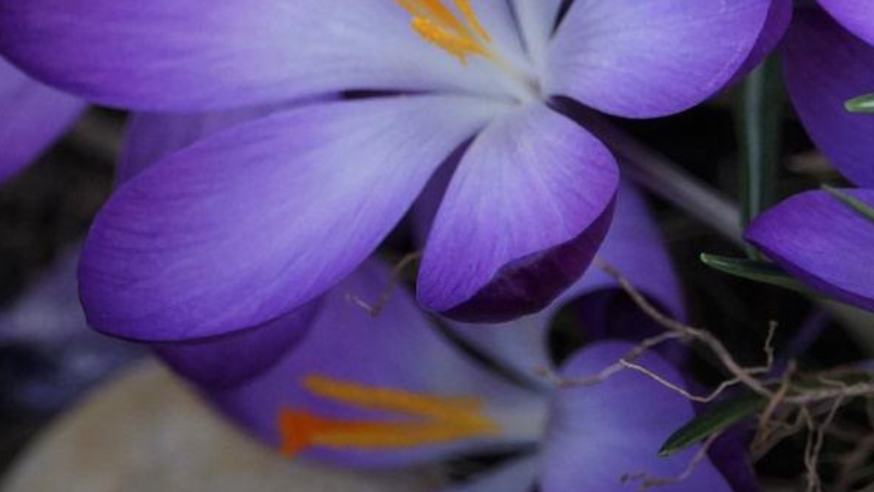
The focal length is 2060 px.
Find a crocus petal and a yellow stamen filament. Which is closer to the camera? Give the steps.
Crocus petal: pixel (180, 2), depth ≈ 13.7 cm
Yellow stamen filament: pixel (387, 424), depth ≈ 15.9 cm
Depths: 13.7 < 15.9
Answer: crocus petal
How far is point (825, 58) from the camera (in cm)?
13.6
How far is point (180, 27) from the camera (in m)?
0.137
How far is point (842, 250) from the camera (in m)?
0.127
